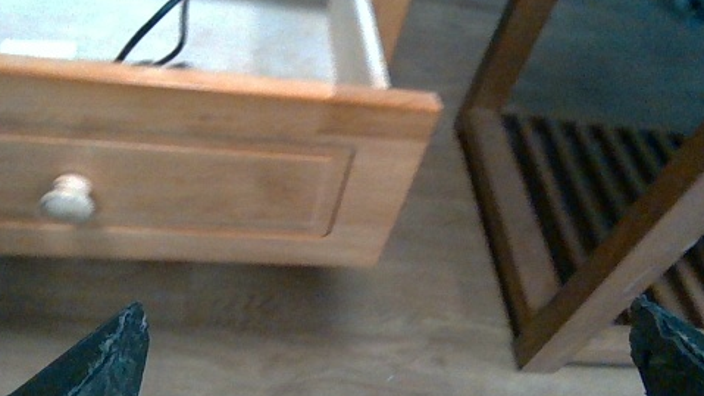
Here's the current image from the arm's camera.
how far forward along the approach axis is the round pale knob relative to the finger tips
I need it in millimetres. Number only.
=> 170
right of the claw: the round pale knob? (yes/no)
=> No
